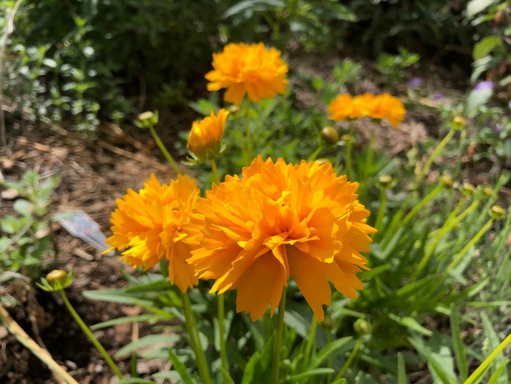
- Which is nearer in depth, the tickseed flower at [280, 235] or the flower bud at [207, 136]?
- the tickseed flower
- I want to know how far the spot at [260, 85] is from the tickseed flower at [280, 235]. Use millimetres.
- 125 mm
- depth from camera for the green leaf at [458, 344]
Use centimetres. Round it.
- 23 cm
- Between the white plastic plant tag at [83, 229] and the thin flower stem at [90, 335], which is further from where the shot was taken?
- the white plastic plant tag
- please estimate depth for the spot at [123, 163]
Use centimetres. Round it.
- 40 cm
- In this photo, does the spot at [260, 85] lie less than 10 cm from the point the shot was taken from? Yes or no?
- no
